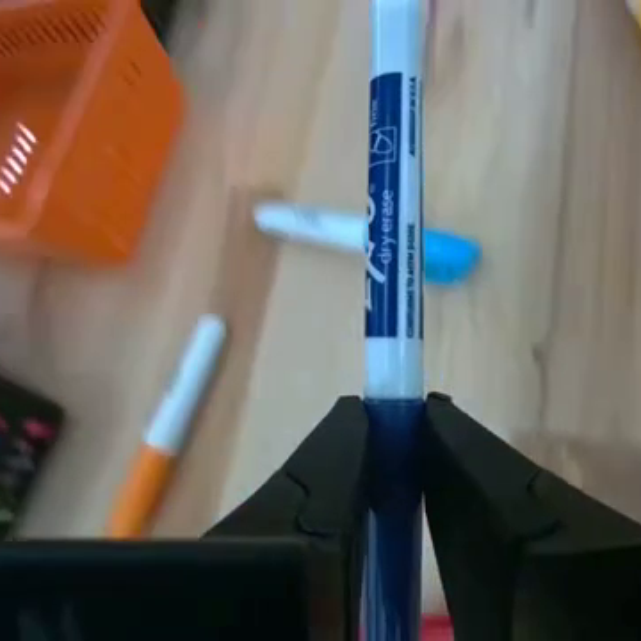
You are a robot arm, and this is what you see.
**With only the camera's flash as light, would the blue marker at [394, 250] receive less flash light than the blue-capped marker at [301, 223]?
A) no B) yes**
A

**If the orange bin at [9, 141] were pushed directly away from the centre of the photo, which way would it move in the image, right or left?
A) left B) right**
A

